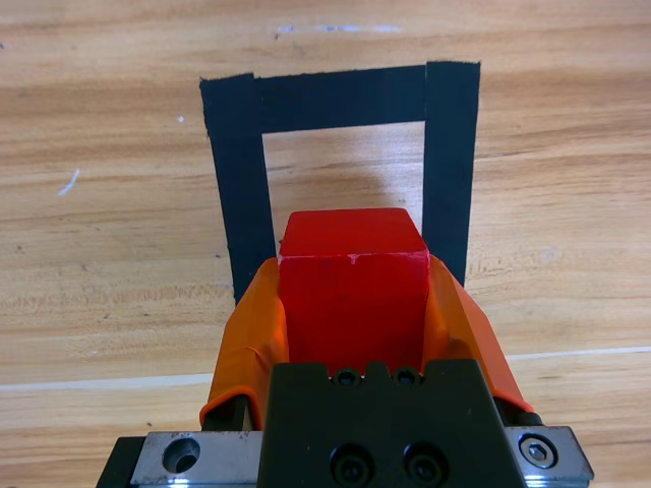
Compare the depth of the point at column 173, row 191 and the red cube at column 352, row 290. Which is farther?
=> The point at column 173, row 191.
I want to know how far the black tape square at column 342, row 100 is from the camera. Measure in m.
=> 0.149 m.
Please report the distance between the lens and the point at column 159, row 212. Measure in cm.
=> 16.3 cm.
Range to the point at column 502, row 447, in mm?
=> 61 mm.
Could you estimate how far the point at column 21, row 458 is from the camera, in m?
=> 0.210 m.
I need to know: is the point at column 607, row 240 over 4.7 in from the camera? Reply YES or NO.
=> YES.
